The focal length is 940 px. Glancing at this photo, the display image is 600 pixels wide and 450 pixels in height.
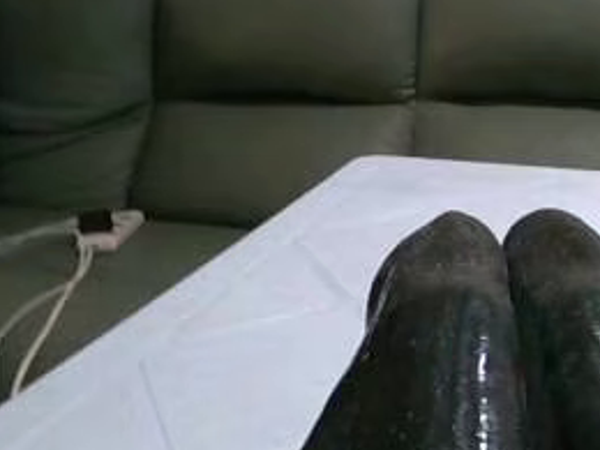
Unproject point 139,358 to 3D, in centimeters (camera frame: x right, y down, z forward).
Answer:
(-6.9, 5.9, 42.6)

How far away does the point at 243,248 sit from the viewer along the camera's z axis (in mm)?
570

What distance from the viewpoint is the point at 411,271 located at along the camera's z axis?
8.1cm

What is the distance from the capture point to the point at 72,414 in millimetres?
381

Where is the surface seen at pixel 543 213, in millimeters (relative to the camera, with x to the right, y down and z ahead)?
(26, -1, 96)

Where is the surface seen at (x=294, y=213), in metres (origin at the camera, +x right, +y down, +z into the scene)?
(-0.003, -0.008, 0.644)

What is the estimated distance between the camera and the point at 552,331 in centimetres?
7.0

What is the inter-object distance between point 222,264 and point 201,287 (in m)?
0.038

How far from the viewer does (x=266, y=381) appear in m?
0.401

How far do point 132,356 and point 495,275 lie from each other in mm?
364

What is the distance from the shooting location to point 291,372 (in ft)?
1.336

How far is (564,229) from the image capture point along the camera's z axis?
8.9cm

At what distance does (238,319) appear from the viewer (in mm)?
464

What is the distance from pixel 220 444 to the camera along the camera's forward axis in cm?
35.4
